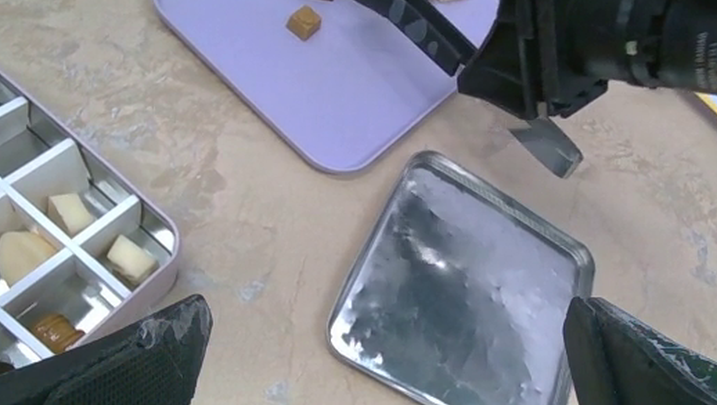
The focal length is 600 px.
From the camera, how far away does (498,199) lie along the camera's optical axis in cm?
49.4

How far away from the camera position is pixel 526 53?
0.333 meters

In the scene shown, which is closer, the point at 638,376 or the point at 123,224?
the point at 638,376

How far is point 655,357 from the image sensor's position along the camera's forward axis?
10.1 cm

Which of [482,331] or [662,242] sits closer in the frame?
[482,331]

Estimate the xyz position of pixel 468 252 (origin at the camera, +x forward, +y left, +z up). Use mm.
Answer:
(463, -88, -39)

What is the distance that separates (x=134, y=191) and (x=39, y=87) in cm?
13.3

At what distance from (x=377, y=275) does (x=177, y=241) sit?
0.478ft

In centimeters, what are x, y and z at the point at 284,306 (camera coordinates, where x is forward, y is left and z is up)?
(40.8, 4.8, -7.0)

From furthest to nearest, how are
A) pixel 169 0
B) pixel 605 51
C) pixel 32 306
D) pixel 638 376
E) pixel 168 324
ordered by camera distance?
pixel 169 0 > pixel 32 306 > pixel 605 51 > pixel 168 324 > pixel 638 376

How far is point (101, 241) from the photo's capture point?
0.355 metres

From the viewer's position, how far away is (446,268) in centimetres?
45.2

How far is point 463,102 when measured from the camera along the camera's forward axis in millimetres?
536

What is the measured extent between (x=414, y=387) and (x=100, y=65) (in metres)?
0.317

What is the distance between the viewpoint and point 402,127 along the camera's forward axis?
1.637ft

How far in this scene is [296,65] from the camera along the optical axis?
495 millimetres

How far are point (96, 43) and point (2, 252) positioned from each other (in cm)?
17.4
